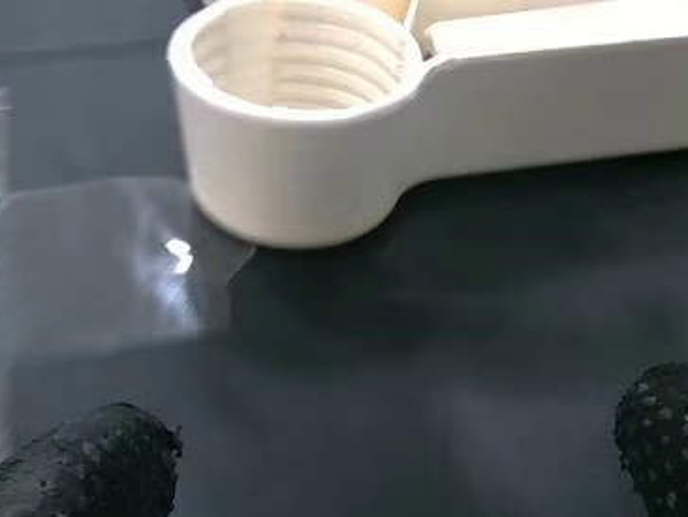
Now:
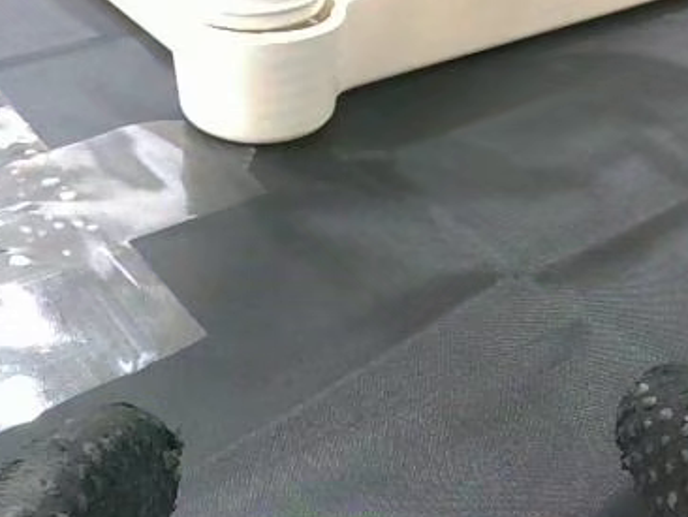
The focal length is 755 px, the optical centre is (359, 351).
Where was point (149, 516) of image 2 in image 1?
on the gripper
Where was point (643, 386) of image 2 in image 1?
on the gripper
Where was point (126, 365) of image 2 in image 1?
out of view
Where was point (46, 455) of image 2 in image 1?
on the gripper
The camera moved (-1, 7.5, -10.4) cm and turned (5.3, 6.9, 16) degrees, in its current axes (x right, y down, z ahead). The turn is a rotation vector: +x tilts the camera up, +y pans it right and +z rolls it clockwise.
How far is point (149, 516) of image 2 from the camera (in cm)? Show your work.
Match in image 1: it moves with the camera, so can't triangulate
Depth ~ 9.1 cm
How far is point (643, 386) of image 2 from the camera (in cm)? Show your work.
Match in image 1: it moves with the camera, so can't triangulate
Depth ~ 10.1 cm
